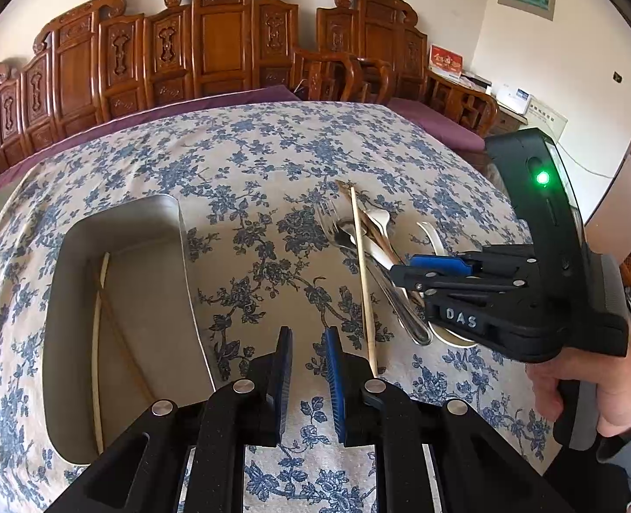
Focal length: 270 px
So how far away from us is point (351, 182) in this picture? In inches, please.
13.8 in.
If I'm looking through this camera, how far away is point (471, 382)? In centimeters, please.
18.2 cm.
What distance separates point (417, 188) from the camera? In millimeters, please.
370 mm.
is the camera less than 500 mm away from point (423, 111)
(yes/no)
No.
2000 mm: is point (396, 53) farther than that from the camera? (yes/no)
No.
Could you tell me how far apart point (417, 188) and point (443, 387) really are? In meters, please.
0.285 m.
